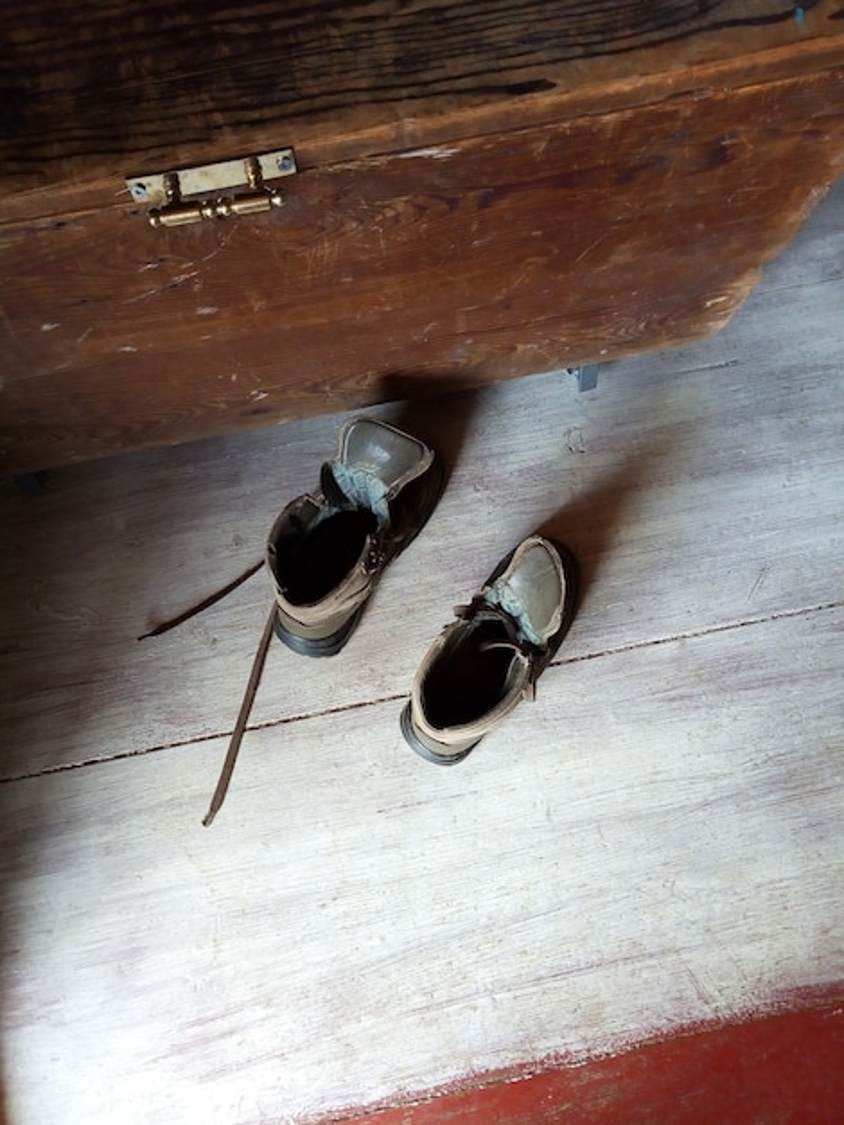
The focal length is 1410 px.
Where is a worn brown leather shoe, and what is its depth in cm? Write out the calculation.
Position in the image: (349, 532)
Opposite edges: (286, 644), (404, 434)
Size in pixels = √((404 − 286)² + (644 − 434)²) = 241 px
Actual size ≈ 24.1 cm
Depth = focal length × actual size / size in pixels = 1410 × 24.1 / 241 = 141.0 cm
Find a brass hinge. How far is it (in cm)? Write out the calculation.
Position in the image: (214, 189)
Opposite edges: (135, 200), (295, 171)
Size in pixels = √((295 − 135)² + (200 − 171)²) = 163 px
Actual size ≈ 12.7 cm
Depth = focal length × actual size / size in pixels = 1410 × 12.7 / 163 = 109.9 cm
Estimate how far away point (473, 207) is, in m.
1.18
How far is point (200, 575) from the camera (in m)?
1.46
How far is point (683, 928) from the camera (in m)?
1.33
